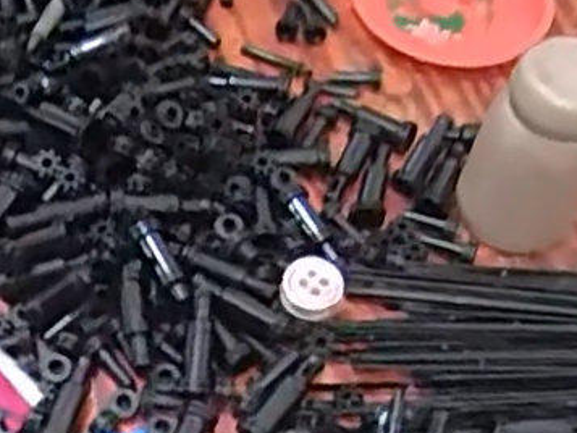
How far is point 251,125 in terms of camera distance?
73.4cm

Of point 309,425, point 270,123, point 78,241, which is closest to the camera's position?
point 309,425

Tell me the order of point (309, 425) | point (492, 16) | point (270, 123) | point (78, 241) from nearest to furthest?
point (309, 425) → point (78, 241) → point (270, 123) → point (492, 16)

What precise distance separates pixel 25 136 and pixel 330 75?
248 millimetres

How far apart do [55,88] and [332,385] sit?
28.4 centimetres

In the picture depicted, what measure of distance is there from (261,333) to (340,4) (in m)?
0.33

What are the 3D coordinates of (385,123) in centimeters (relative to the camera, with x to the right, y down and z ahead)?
(7.2, -6.8, 75.9)

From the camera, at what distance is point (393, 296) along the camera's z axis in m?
0.67

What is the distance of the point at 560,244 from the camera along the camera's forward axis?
0.71m

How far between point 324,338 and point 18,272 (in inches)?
7.92

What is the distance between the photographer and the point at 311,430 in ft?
1.92

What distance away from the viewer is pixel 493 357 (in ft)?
2.10

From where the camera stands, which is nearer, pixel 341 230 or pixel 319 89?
pixel 341 230

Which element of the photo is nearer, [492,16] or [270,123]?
[270,123]

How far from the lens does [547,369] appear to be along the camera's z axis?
25.13 inches

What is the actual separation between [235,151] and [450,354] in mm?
204

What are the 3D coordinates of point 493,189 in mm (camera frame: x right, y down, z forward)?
(138, -17, 684)

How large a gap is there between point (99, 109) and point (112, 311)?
0.495 ft

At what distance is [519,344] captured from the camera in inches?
25.46

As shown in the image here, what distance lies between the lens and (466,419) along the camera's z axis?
0.60 meters

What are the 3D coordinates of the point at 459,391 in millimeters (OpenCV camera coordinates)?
(106, 109, 618)

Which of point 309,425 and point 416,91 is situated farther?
point 416,91

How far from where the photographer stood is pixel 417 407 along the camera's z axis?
23.95 inches
